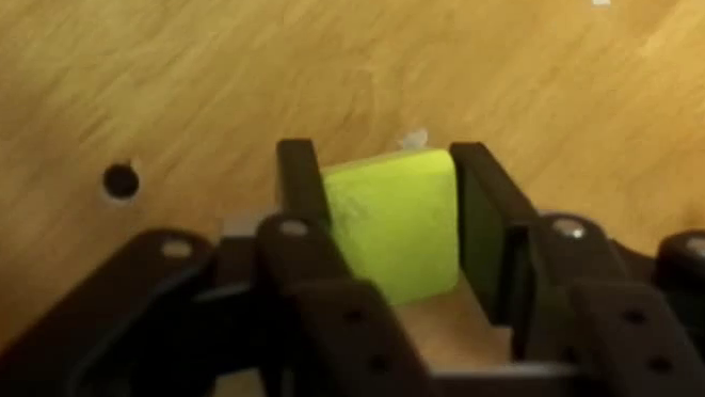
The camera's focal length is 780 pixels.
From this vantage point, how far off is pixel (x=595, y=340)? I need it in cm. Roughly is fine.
~10 cm.

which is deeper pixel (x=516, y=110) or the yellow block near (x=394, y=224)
Pixel (x=516, y=110).

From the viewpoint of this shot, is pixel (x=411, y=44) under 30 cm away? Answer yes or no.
Yes.

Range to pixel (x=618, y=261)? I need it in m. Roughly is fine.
~0.13 m.

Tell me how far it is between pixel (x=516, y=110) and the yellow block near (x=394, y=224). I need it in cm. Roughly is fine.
~6 cm.

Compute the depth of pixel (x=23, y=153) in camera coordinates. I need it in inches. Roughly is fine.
~7 in.

